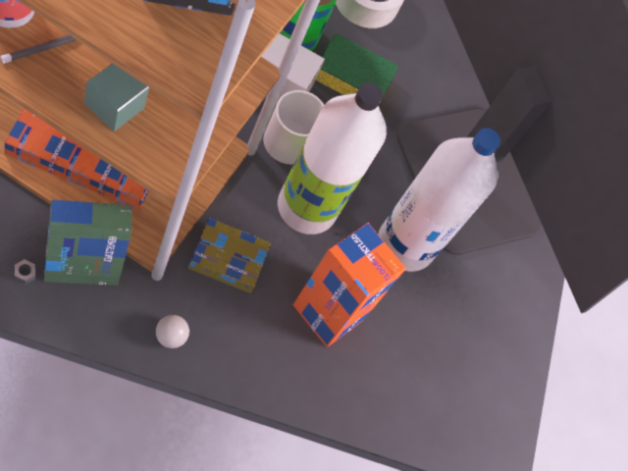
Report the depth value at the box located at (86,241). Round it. around 1.4m
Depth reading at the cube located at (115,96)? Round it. around 1.3m
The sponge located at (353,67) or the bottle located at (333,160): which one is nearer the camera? the bottle
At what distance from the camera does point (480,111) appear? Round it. around 1.8m
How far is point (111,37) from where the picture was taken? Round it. around 1.2m
